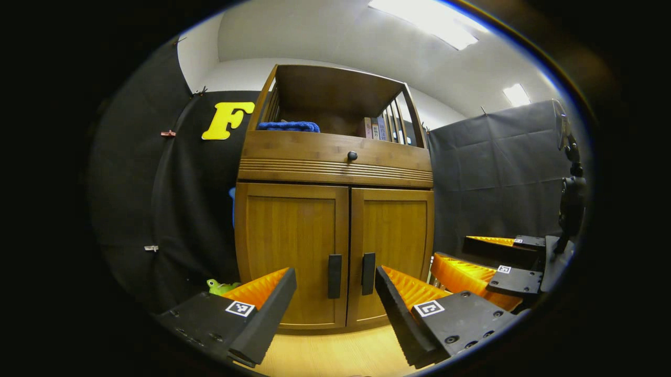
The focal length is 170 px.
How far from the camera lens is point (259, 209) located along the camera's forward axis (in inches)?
14.44

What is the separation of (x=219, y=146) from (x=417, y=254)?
1043 millimetres

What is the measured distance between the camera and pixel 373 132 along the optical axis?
2.551ft

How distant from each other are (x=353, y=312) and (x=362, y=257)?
22.2 cm

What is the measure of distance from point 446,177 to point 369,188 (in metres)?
1.055

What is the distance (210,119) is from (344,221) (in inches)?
39.12

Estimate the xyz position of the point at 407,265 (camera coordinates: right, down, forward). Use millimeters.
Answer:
(229, 266, 442)

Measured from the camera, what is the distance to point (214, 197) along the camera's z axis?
675 millimetres

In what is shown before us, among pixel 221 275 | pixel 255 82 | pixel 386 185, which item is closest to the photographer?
pixel 386 185

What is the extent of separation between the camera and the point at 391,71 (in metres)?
1.574

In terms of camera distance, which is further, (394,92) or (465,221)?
(465,221)

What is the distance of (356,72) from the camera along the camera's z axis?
57.4 centimetres

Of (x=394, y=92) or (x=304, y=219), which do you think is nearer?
(x=304, y=219)

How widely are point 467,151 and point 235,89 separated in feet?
5.967

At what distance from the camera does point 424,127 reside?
1.520m

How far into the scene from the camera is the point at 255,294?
0.263 ft

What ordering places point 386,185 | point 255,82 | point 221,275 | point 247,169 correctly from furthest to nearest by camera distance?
1. point 255,82
2. point 221,275
3. point 386,185
4. point 247,169

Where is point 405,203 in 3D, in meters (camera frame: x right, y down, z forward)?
(0.213, 0.046, 0.470)

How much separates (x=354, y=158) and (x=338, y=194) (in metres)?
0.116

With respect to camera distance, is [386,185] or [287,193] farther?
[386,185]

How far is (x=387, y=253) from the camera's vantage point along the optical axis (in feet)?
1.407

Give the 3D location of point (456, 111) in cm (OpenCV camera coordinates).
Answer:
(212.9, -156.8, 201.9)

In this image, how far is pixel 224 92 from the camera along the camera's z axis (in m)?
0.767
